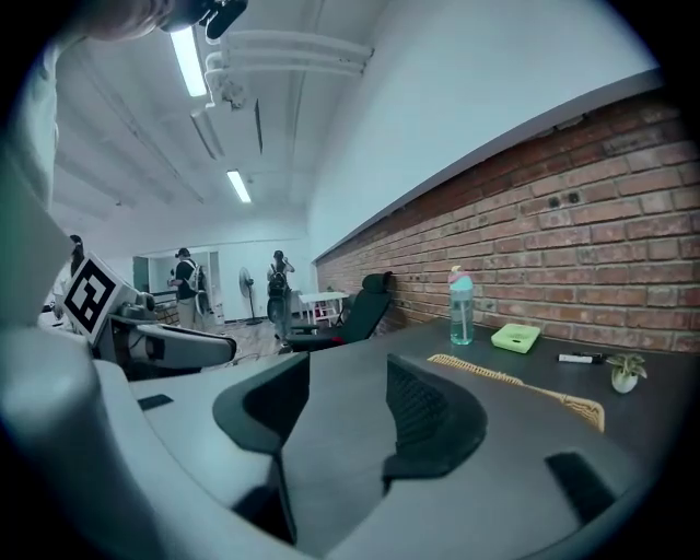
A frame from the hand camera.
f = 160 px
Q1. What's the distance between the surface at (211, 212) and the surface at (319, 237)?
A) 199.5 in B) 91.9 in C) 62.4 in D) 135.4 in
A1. D

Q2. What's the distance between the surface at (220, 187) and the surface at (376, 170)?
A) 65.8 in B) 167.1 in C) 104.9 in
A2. B

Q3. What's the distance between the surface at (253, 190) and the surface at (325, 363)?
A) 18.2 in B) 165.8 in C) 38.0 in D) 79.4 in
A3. B

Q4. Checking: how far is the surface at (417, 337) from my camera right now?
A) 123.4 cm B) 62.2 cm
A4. B

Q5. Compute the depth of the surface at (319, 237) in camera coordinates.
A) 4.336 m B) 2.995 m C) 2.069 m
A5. B

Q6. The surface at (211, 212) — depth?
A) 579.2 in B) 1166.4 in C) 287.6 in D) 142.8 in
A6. D

